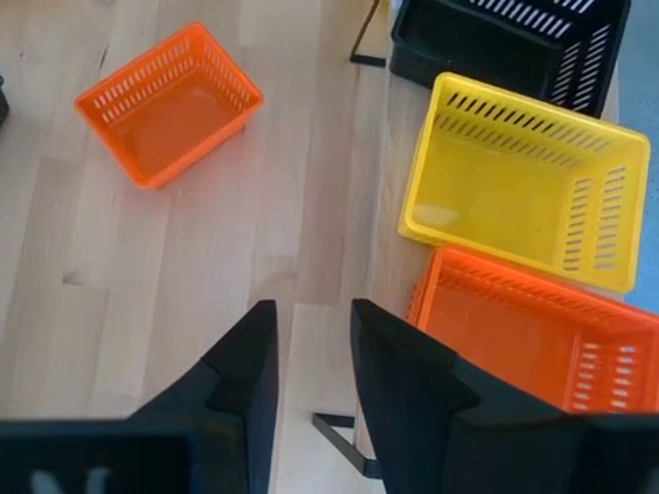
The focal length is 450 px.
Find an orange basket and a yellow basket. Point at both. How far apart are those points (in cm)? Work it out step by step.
Orange basket: pixel (178, 99), depth ≈ 50.0 cm
Yellow basket: pixel (527, 180), depth ≈ 35.1 cm
Offset in the image plane ≈ 32.3 cm
Depth offset = 50.0 - 35.1 = 14.9 cm
Straight-line distance = √(offset in the image plane² + depth offset²) = √(32.3² + 14.9²) = 35.6 cm
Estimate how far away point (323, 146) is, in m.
0.503
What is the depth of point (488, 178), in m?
0.349
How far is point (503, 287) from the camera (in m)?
0.306
